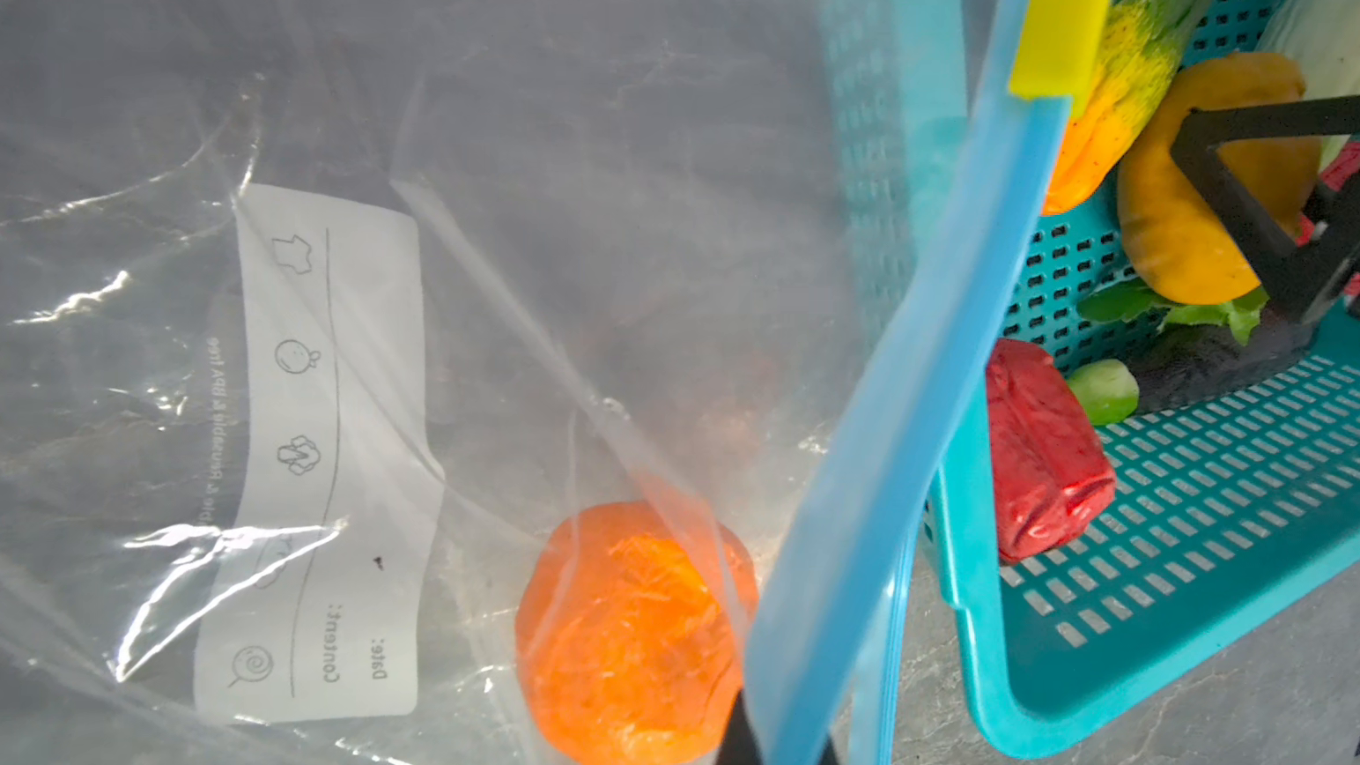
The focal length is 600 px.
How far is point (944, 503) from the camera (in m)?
0.143
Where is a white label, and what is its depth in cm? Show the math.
Position in the image: (308, 624)
Endpoints: (304, 719), (355, 204)
Span in the image = sqrt((355 - 304)^2 + (719 - 204)^2) = 518 px
Actual span: about 15.7 cm
Distance from the camera = focal length * actual span / span in the image = 600 * 15.7 / 518 = 18.2 cm
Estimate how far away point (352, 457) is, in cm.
18.5
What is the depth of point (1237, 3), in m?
0.283
